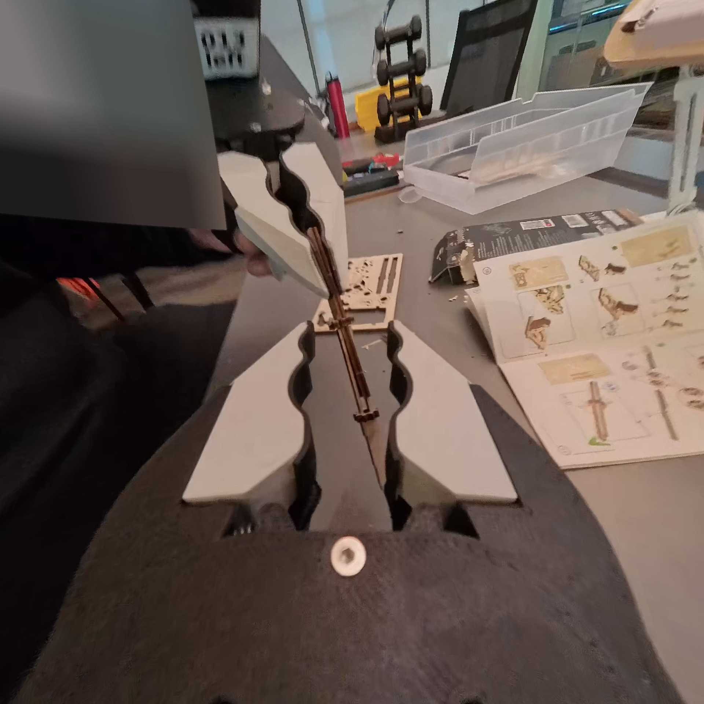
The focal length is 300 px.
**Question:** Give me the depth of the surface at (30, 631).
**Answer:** 15.3 centimetres

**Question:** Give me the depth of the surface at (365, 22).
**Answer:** 369.8 centimetres

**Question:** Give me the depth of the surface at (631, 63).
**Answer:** 25.2 centimetres

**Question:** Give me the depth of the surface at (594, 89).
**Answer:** 48.0 centimetres

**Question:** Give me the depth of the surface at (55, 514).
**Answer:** 16.9 centimetres

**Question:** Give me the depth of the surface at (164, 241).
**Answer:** 27.3 centimetres

